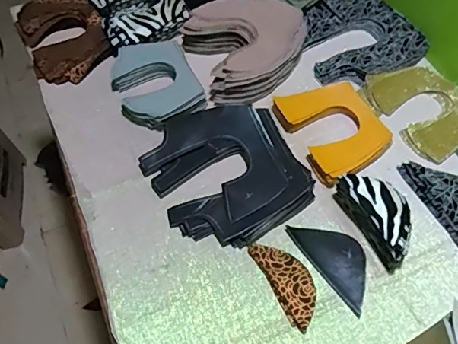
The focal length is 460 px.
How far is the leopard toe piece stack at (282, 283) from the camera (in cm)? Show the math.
Edges: (251, 244), (305, 333)
True size ≈ 12.6 cm
Apparent size = √((305 - 251)² + (333 - 244)²) = 104 px
Distance = focal length × true size / apparent size = 460 × 12.6 / 104 = 55.7 cm
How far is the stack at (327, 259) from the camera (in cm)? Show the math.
Edges: (285, 227), (360, 315)
True size ≈ 14.6 cm
Apparent size = √((360 - 285)² + (315 - 227)²) = 116 px
Distance = focal length × true size / apparent size = 460 × 14.6 / 116 = 57.9 cm
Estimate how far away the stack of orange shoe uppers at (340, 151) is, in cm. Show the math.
Edges: (273, 97), (334, 184)
True size ≈ 15.5 cm
Apparent size = √((334 - 273)² + (184 - 97)²) = 106 px
Distance = focal length × true size / apparent size = 460 × 15.5 / 106 = 67.3 cm
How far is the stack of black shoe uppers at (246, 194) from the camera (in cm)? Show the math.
Edges: (177, 116), (257, 239)
True size ≈ 20.2 cm
Apparent size = √((257 - 177)² + (239 - 116)²) = 147 px
Distance = focal length × true size / apparent size = 460 × 20.2 / 147 = 63.2 cm
